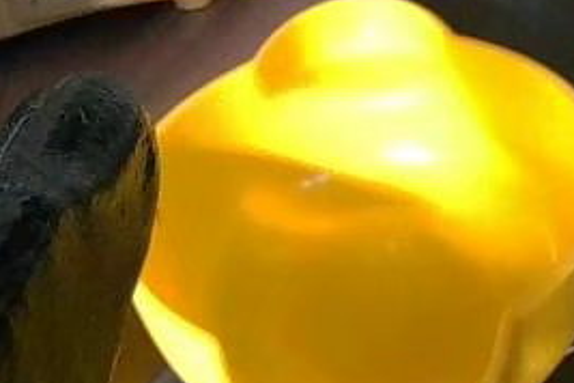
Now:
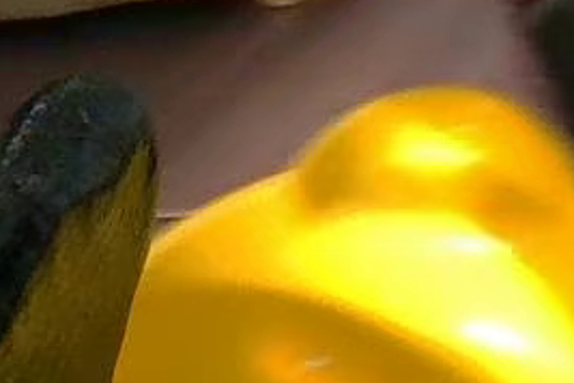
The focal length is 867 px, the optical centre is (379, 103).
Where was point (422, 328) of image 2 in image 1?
[362, 161]
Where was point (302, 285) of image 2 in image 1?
[273, 143]
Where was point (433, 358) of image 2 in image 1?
[373, 180]
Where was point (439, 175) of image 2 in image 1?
[356, 53]
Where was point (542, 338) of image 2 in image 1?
[444, 145]
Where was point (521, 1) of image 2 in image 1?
out of view
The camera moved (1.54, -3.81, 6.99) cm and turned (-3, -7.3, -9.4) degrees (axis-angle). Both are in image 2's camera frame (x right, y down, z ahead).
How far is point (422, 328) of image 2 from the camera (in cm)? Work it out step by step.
Same point in image 1: (362, 161)
Lens distortion: small
Without the rotation = (362, 161) rotated by (3, 7.3, 9.4) degrees = (467, 121)
Shift in y = 121 - 328 = -207 px
Pixels from centre = 121 - 103 = 18 px
Depth = (focal length * move down - pixels from centre * move ahead) / shift = (867 * (-3.81) - 18 * 6.99) / (-207) = (-3303.27 - 125.82) / (-207) = -3429.09 / (-207) = 16.6 cm
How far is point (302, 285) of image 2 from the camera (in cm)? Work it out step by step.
Same point in image 1: (273, 143)
Lens distortion: small
Without the rotation = (273, 143) rotated by (3, 7.3, 9.4) degrees = (382, 89)
Shift in y = 89 - 285 = -196 px
Pixels from centre = 89 - 103 = -14 px
Depth = (focal length * move down - pixels from centre * move ahead) / shift = (867 * (-3.81) - (-14) * 6.99) / (-196) = (-3303.27 - (-97.86)) / (-196) = -3205.41 / (-196) = 16.4 cm
